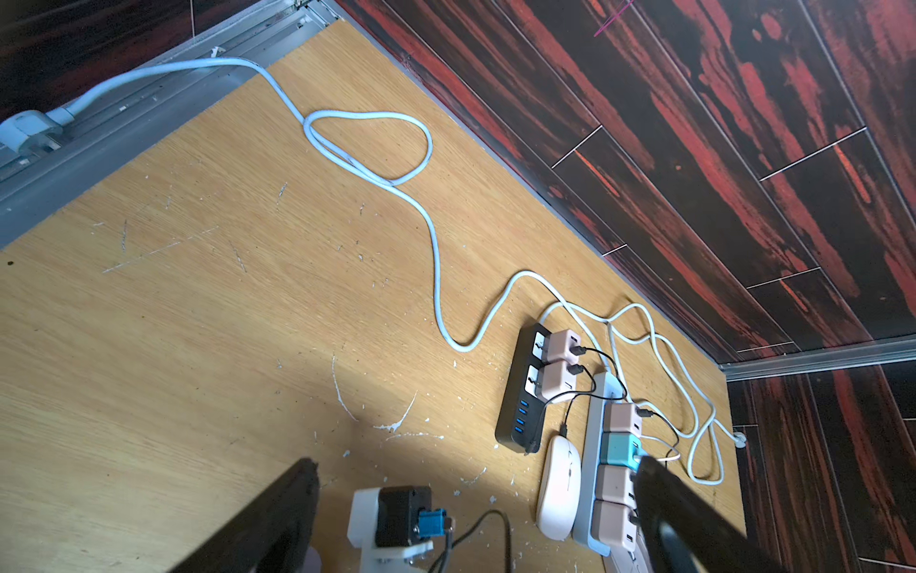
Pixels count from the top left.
What left-right shift would put the TCP in line with the black power strip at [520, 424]? (Unit: millimeters) Reply in plain English.
The horizontal offset in the image from the tool tip to the black power strip is 63 mm to the right.
Forward distance along the tool axis, fingertips to the black power strip? (Unit: millimeters) Reply in plain English.
Counting only the direction the gripper points, the black power strip is ahead of the jaw tips by 223 mm.
